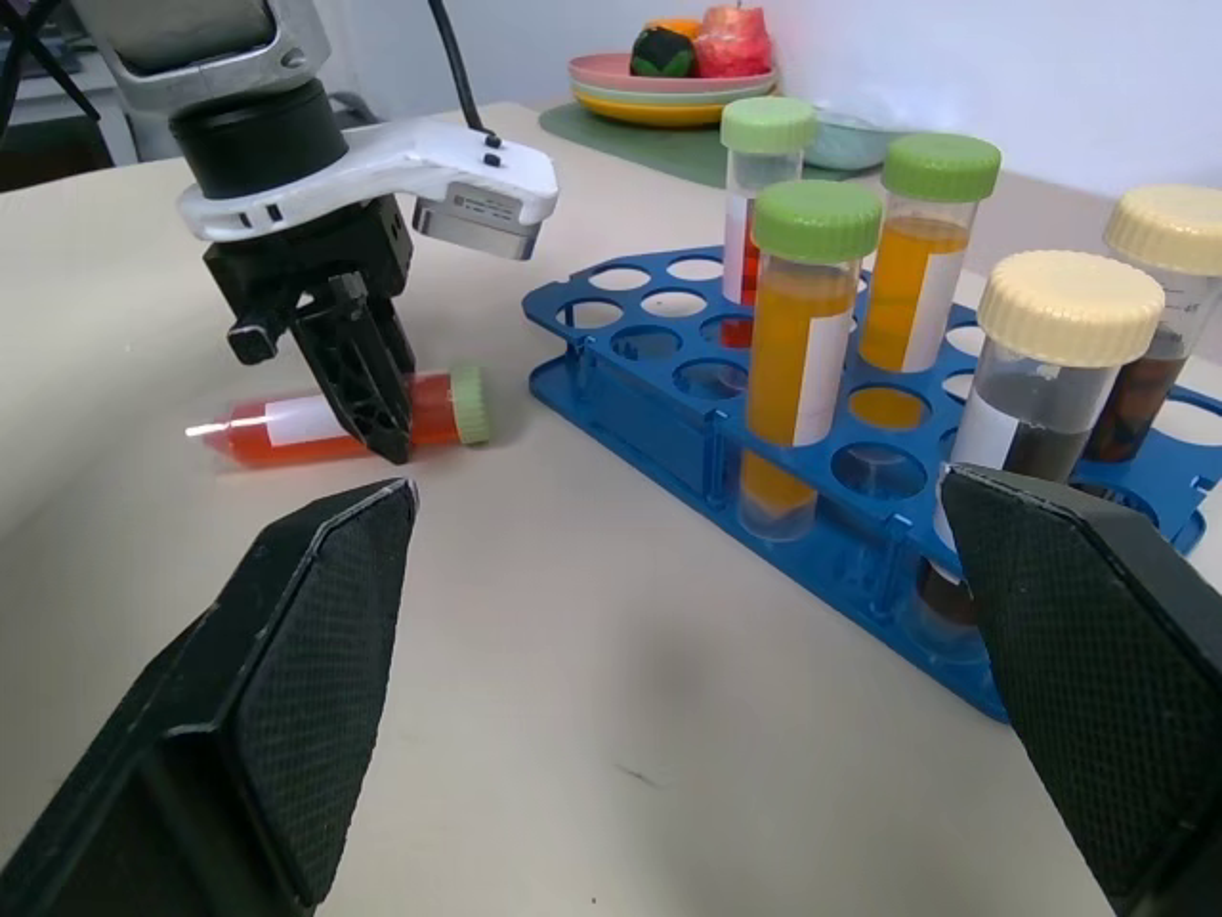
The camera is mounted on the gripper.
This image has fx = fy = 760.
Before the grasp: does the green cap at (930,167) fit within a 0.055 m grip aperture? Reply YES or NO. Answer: YES
